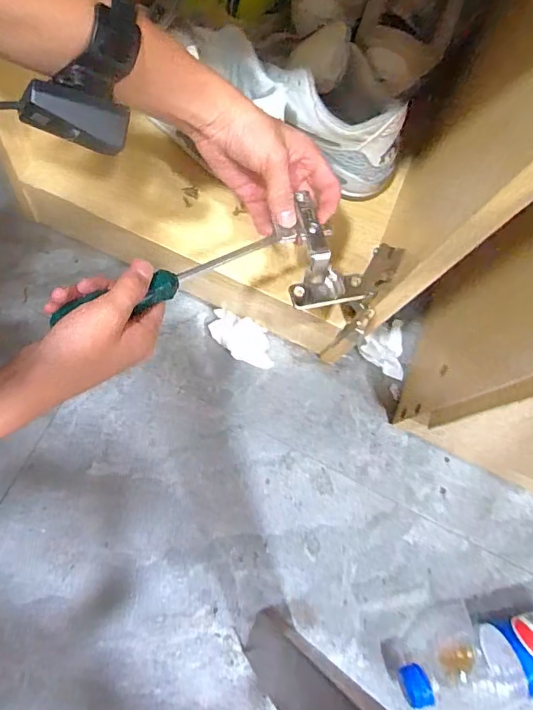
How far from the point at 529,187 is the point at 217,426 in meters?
0.383

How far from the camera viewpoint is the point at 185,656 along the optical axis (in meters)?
0.508

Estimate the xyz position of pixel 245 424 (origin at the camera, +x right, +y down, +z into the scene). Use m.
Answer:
(-0.029, 0.072, 0.577)

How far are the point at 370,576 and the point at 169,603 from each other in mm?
201

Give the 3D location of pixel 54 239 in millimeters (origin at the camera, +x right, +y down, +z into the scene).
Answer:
(-266, -145, 583)

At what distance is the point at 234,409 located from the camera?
0.578 m

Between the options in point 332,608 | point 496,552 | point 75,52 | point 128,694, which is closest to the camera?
point 75,52

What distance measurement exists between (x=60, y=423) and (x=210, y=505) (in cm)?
18.0

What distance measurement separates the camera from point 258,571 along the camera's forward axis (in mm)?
540

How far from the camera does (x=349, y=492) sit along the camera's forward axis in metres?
0.582

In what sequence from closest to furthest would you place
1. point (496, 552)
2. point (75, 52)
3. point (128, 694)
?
point (75, 52)
point (128, 694)
point (496, 552)

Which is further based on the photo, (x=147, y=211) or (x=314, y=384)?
(x=314, y=384)

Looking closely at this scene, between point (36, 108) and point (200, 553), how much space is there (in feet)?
1.440

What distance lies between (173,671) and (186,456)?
18.9 cm

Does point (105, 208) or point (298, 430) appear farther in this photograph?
point (298, 430)

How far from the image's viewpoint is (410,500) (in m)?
0.591

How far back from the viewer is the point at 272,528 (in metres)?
0.555

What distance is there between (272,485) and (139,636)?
18.9 centimetres

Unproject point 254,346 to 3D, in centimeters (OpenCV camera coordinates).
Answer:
(-1.8, -1.4, 59.4)

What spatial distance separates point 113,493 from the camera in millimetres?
528

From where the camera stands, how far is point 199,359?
584mm

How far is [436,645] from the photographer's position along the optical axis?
55.2 centimetres

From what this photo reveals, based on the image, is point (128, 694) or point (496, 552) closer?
point (128, 694)
